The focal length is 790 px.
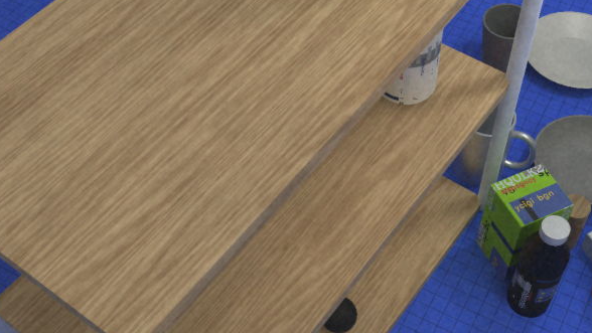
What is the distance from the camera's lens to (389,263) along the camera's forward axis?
98.0 cm

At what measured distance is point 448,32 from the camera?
1.237 m

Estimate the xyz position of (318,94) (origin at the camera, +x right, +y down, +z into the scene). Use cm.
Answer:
(1.5, -4.9, 53.6)

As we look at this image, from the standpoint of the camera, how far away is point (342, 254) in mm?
726

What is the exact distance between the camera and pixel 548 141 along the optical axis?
1073 millimetres

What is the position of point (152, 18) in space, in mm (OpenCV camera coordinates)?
(-105, -109, 589)

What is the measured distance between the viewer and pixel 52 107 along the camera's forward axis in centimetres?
54.1

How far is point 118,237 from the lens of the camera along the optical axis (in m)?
0.476

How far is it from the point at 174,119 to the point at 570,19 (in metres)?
0.873

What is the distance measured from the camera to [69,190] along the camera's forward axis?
49.9 centimetres

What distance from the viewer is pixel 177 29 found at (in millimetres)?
581

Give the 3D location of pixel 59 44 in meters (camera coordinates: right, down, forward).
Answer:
(-0.169, -0.087, 0.577)

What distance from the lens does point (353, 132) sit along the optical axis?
811 millimetres
